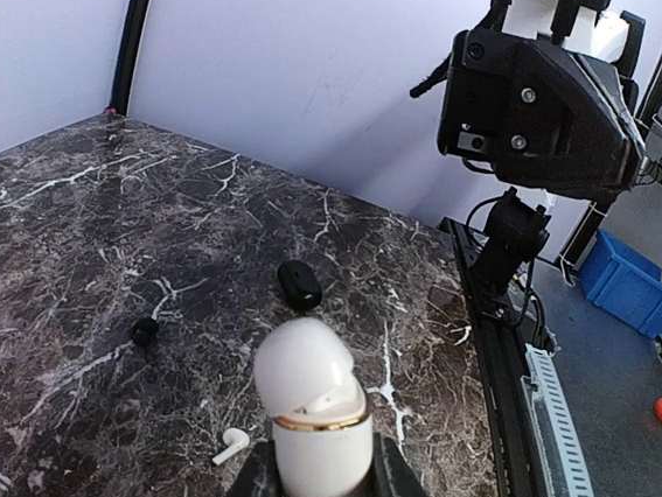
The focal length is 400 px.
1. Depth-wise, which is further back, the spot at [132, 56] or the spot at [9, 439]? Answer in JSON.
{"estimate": "spot at [132, 56]"}
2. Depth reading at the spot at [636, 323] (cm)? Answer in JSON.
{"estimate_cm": 65.1}
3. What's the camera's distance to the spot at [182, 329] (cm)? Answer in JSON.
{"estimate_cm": 32.6}
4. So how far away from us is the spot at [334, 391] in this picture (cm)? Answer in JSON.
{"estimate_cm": 7.9}
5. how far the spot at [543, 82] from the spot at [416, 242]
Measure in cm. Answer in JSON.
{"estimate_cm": 49.9}
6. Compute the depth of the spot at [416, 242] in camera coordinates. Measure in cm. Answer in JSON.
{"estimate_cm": 63.4}
